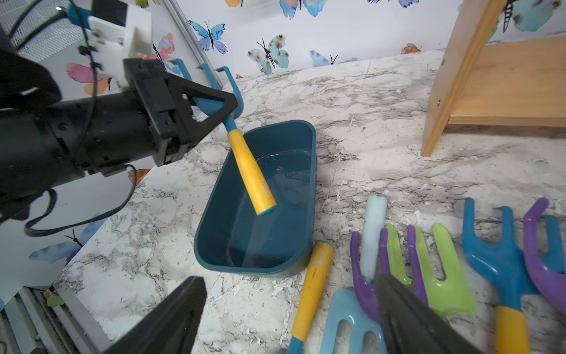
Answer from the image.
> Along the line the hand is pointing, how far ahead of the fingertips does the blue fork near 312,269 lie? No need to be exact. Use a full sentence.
Along the gripper's pointing direction, the blue fork near 312,269 lies ahead of the fingertips by 4 inches.
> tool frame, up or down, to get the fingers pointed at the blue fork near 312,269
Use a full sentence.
To aim directly at the blue fork near 312,269, the end effector must shift, in its own frame, down.
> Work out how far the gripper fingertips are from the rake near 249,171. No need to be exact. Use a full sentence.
Measured from the fingertips, the rake near 249,171 is 6 inches away.
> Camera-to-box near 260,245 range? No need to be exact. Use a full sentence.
The camera is separated from the box near 260,245 by 12 inches.
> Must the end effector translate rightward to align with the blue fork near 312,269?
Yes
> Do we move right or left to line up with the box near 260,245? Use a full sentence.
From the hand's current position, the box near 260,245 is to the left.
